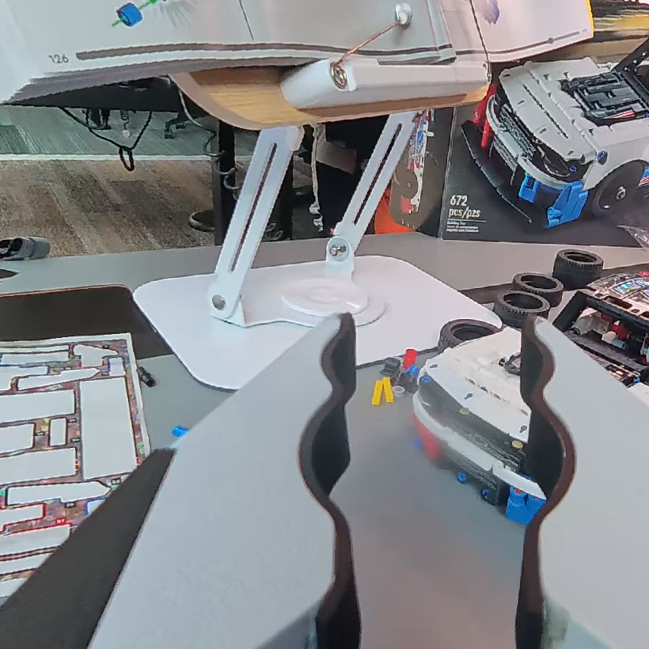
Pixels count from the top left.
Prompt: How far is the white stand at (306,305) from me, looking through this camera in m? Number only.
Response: 0.452

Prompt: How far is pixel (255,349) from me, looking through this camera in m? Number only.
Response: 0.405

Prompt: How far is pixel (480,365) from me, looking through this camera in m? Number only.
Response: 0.308

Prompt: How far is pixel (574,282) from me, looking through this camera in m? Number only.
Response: 0.543

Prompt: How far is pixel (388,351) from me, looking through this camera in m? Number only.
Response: 0.412

